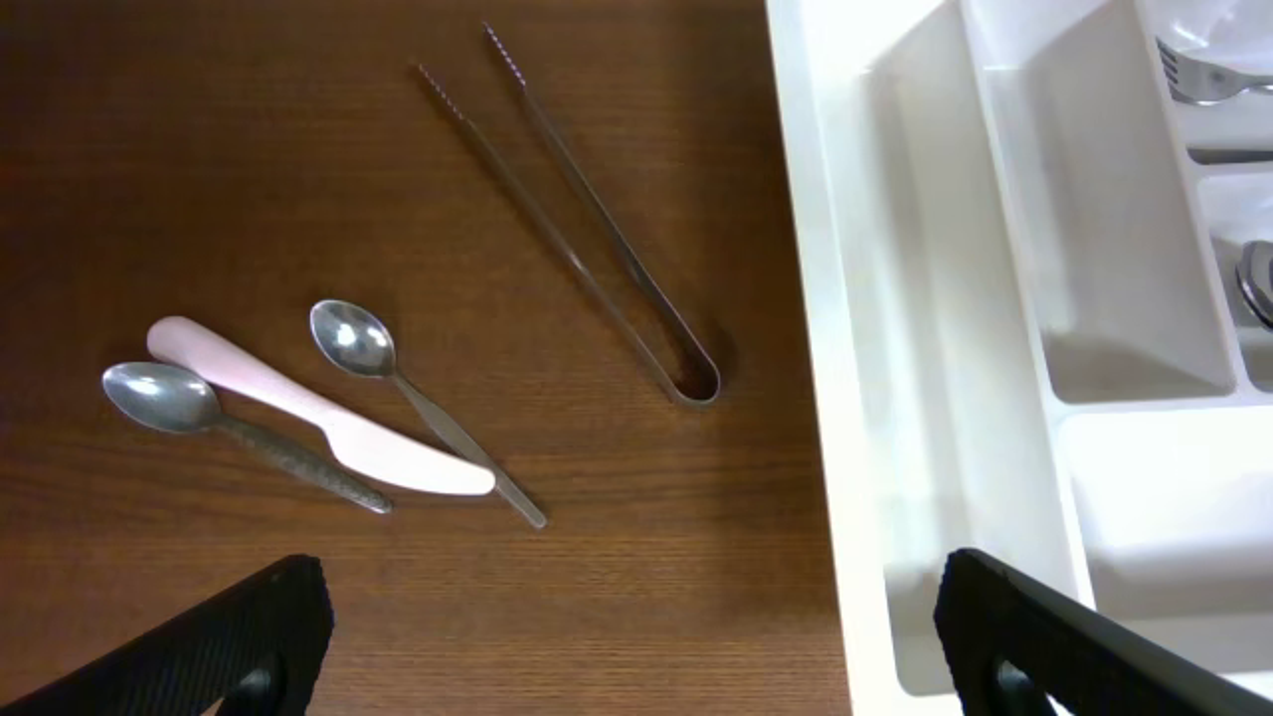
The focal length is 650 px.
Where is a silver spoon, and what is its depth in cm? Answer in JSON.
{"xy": [351, 335], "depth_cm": 28.2}
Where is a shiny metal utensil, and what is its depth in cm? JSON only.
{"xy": [697, 390], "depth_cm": 30.0}
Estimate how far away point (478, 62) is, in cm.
33.6
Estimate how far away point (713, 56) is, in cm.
34.1
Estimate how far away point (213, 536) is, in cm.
27.9
